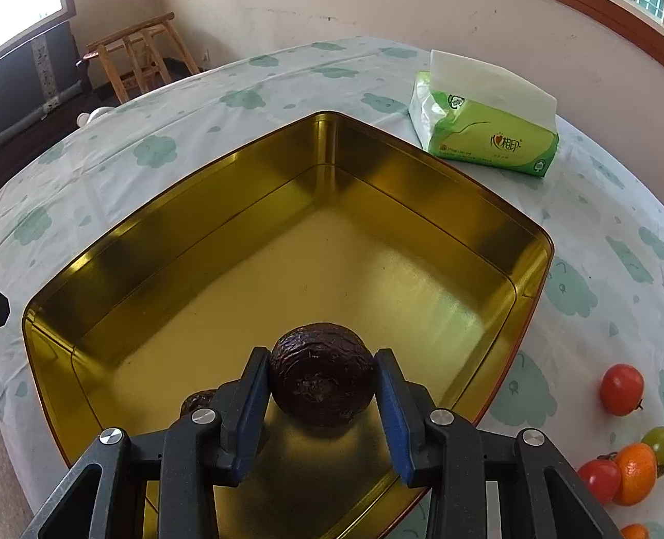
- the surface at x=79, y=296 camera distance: 132 millimetres
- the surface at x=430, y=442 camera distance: 69 millimetres
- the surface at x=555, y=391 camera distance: 142 millimetres
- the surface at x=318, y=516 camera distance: 108 millimetres
